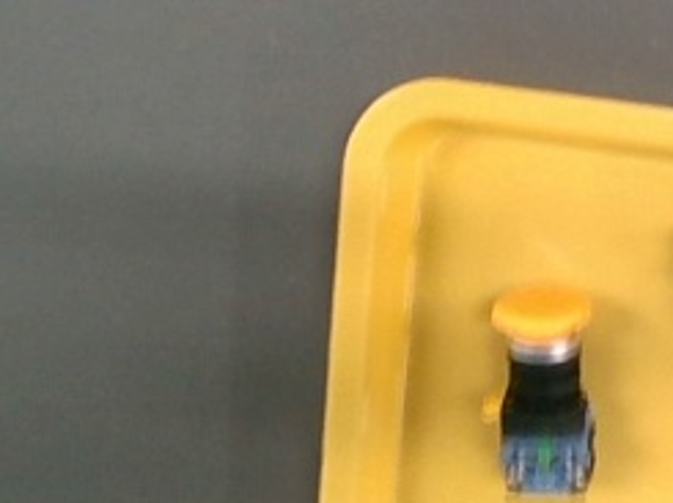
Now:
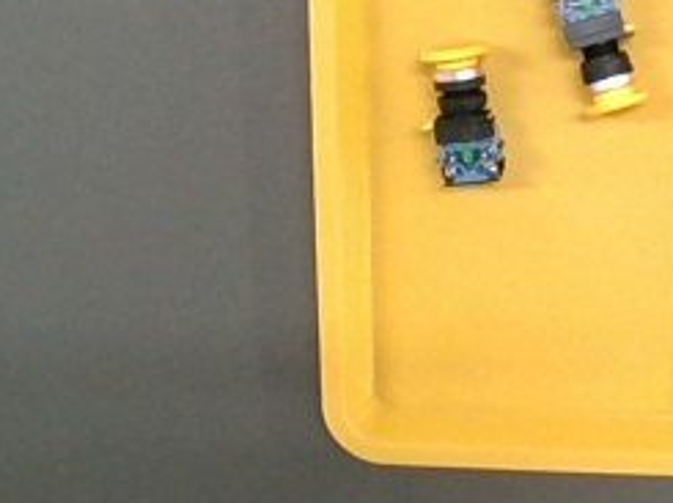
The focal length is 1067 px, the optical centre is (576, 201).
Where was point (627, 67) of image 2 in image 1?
out of view
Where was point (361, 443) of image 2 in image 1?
out of view
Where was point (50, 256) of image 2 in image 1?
out of view
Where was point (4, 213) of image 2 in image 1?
out of view
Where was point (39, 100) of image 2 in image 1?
out of view
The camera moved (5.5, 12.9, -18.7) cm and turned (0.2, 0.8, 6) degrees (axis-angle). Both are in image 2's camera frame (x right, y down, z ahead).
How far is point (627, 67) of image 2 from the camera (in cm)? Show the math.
Match in image 1: out of view, so can't triangulate
Depth by eye ≈ 59.4 cm
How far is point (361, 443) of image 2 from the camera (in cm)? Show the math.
Match in image 1: out of view, so can't triangulate
Depth by eye ≈ 64.7 cm
